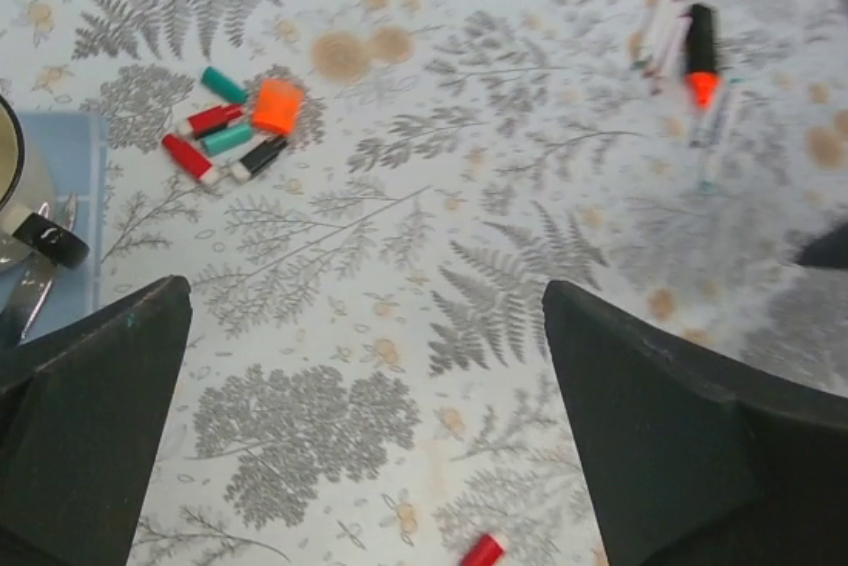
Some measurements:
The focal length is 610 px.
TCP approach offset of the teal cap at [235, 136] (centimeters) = 20.1
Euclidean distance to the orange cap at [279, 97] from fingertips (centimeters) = 26.5
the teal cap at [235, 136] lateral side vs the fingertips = left
